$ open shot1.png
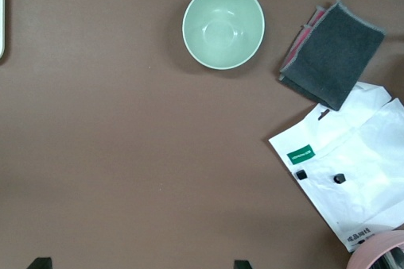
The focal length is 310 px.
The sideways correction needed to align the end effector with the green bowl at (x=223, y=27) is 0.106 meters right.
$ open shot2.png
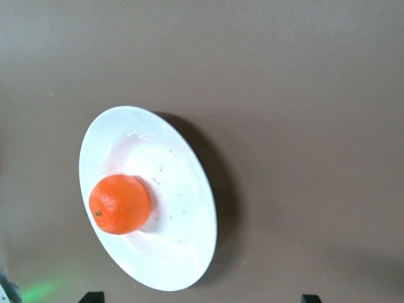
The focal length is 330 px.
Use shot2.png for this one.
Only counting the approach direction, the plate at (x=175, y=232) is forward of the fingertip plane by 0.244 meters.
